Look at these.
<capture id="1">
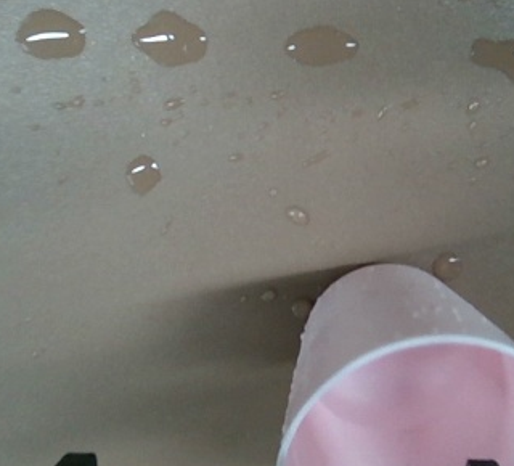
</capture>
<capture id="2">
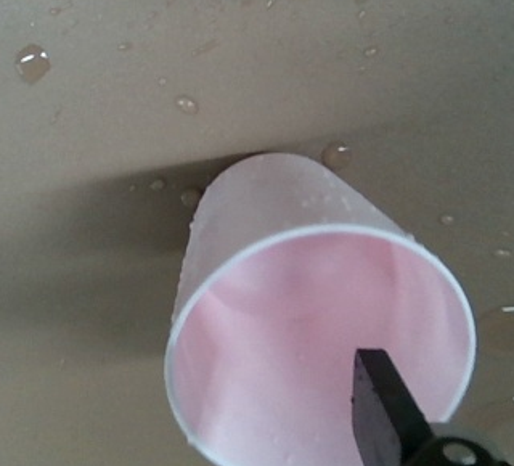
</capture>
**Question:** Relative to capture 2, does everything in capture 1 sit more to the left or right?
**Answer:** right

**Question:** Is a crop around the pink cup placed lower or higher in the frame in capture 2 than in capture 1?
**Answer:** higher

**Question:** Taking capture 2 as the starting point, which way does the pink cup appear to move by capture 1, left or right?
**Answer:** right

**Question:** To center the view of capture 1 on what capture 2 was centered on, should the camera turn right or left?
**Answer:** right

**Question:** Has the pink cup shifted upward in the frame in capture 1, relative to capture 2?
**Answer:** no

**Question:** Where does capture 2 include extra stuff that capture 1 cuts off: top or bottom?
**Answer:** bottom

